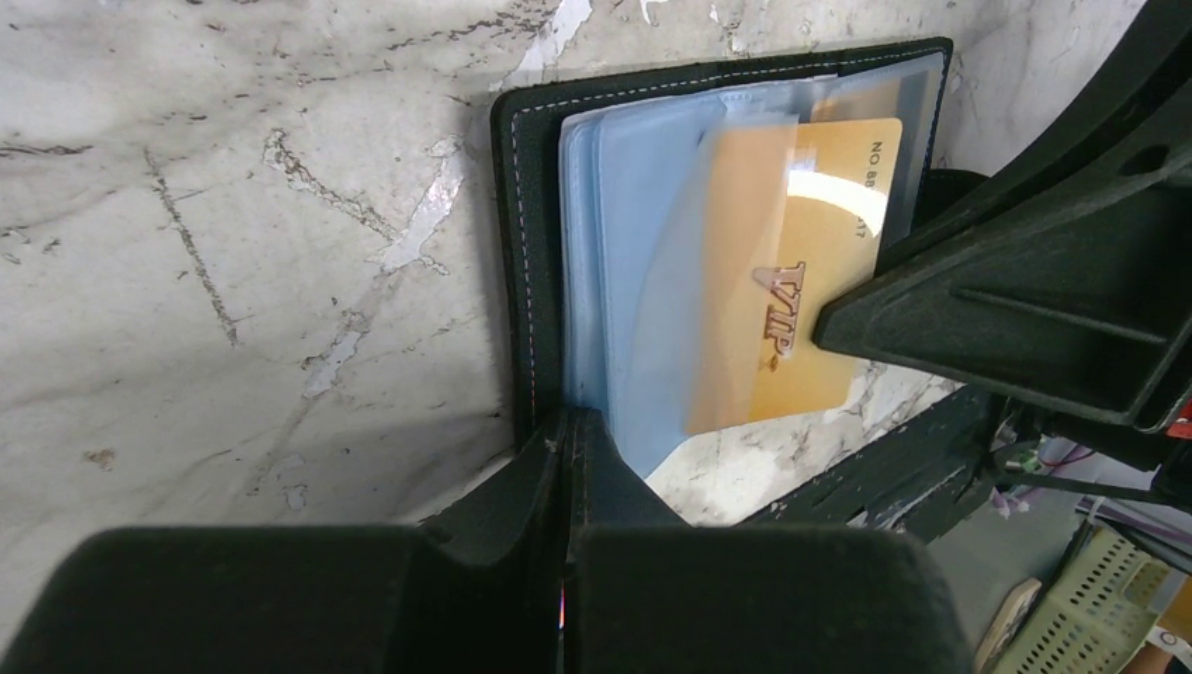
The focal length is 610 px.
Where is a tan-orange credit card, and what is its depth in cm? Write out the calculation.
Pixel: (787, 259)
Edges: (782, 415), (807, 124)
Span in pixels = sqrt((807 - 782)**2 + (415 - 124)**2) = 292 px
Real span ~ 8.2 cm
Distance from the camera = focal length * real span / span in pixels = 610 * 8.2 / 292 = 17.1 cm
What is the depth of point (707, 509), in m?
0.215
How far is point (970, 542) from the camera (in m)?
0.452
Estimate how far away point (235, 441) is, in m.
0.109
